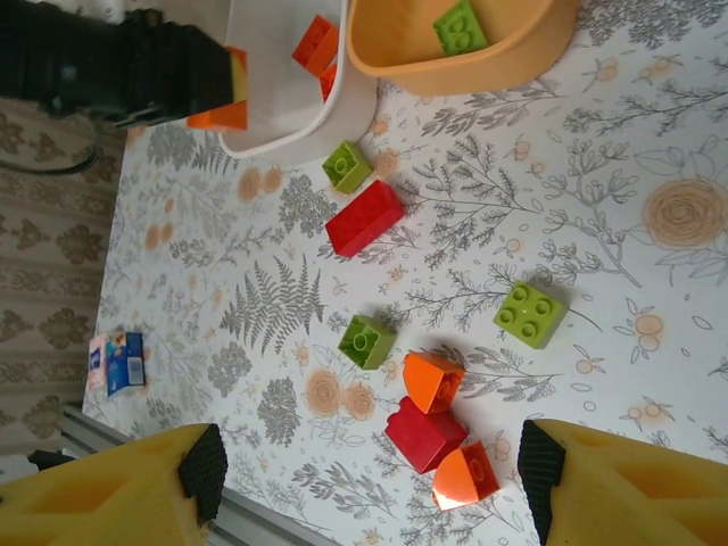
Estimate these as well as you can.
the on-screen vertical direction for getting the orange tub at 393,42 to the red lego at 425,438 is down
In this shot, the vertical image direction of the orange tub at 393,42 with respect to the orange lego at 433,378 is up.
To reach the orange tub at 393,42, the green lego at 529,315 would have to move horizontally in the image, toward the left.
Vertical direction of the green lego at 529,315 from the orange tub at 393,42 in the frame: down
